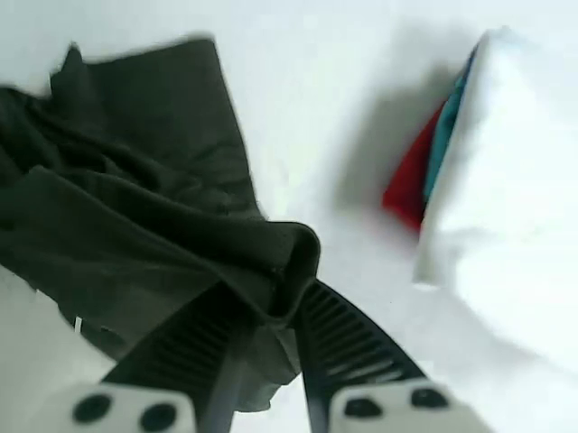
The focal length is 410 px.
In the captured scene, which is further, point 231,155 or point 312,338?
point 231,155

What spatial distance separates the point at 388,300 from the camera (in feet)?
0.894

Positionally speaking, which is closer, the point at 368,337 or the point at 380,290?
the point at 368,337

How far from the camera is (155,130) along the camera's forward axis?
248 millimetres

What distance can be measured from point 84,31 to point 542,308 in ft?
0.996

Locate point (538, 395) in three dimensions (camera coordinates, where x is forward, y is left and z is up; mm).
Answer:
(283, -167, -124)

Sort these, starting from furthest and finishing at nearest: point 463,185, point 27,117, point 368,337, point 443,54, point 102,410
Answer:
point 443,54, point 27,117, point 463,185, point 368,337, point 102,410

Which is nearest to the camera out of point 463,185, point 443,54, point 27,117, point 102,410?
point 102,410

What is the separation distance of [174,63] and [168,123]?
0.127ft

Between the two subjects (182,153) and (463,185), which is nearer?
(463,185)

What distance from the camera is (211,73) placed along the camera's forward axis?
0.260 metres

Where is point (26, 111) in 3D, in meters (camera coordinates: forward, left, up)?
(0.238, 0.159, 0.062)

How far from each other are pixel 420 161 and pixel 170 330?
0.203m

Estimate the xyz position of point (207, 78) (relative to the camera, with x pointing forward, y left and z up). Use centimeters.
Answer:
(25.8, 5.7, 8.7)

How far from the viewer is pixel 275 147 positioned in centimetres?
26.8

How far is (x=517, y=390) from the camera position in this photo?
0.281 meters

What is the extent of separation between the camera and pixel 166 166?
0.807 feet

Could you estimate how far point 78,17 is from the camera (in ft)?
0.837

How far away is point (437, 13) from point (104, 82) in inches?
8.90

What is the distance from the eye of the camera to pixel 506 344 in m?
0.282

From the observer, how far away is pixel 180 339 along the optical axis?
0.096 m

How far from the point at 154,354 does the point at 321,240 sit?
7.27 inches

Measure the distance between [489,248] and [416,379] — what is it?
125 mm
